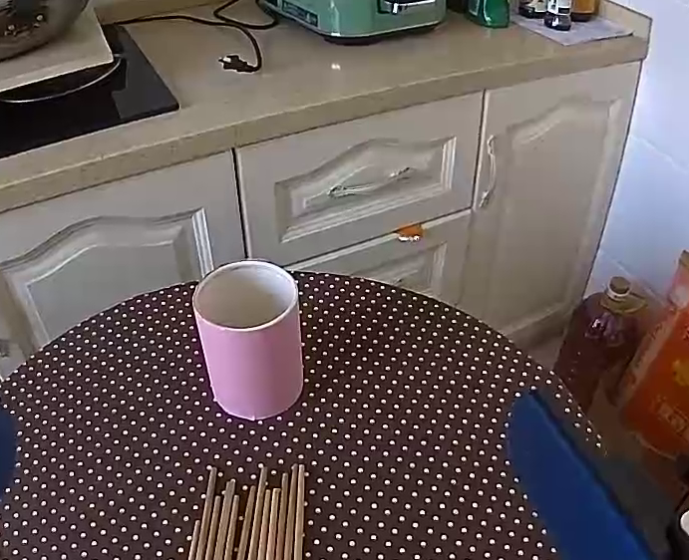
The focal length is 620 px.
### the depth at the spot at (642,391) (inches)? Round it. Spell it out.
Forty-five inches.

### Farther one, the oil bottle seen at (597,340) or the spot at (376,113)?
The oil bottle seen at (597,340).

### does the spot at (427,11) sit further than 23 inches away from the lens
Yes.

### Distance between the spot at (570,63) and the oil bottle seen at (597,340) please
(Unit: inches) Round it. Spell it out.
Twenty-three inches.

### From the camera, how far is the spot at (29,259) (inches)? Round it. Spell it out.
Twenty-eight inches.

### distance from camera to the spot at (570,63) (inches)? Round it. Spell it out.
Thirty-seven inches.

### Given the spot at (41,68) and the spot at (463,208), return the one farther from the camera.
The spot at (463,208).

